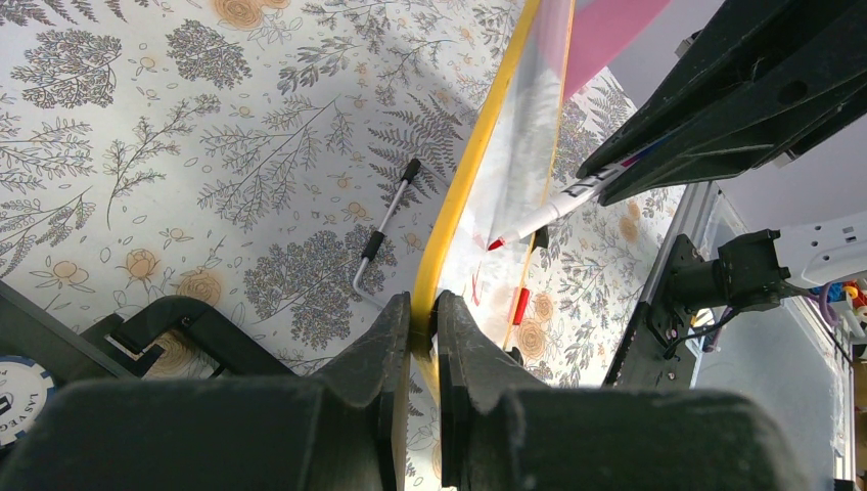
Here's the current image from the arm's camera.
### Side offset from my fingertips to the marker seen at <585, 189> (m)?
right by 0.071m

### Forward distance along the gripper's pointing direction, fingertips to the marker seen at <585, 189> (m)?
0.069m

